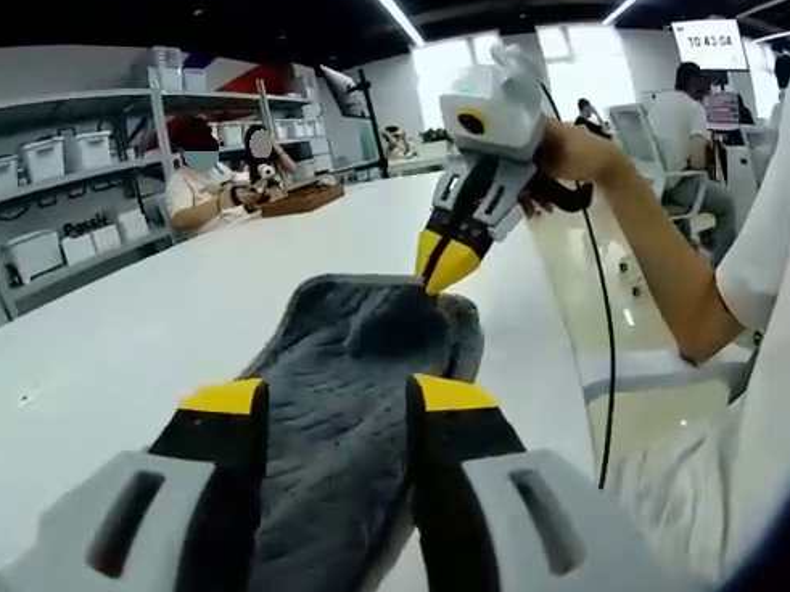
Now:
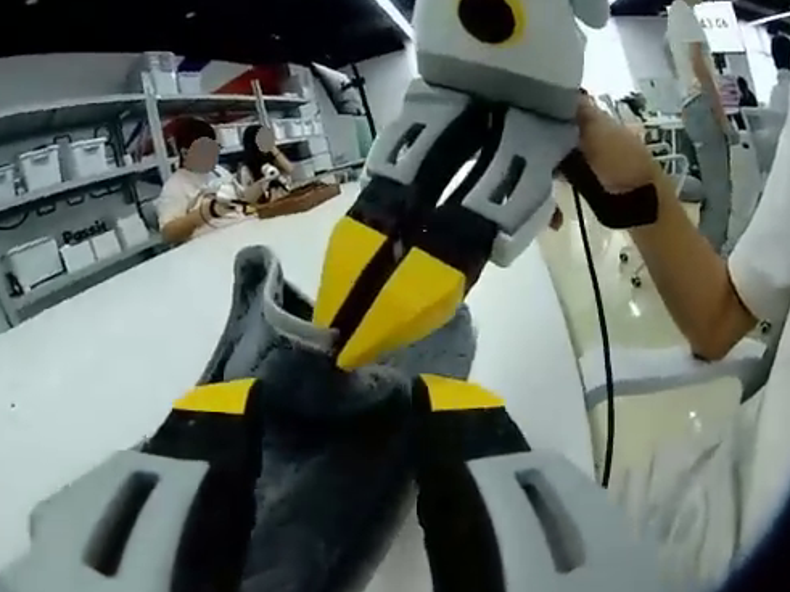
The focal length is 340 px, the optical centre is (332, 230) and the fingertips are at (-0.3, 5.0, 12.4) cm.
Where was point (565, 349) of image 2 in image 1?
[569, 346]
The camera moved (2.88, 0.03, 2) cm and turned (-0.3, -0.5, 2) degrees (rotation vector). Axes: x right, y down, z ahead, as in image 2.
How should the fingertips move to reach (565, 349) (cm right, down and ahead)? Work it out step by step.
Match in image 1: (569, 346)
Lens distortion: too large to triangulate
Estimated depth ≈ 21.6 cm
Right of the camera ≈ 18.9 cm
Down from the camera ≈ 9.7 cm
Offset = (right, down, depth) - fingertips = (18.9, 9.7, 21.6) - (-0.3, 5.0, 12.4) = (19.2, 4.7, 9.2) cm
Between the fingers? no
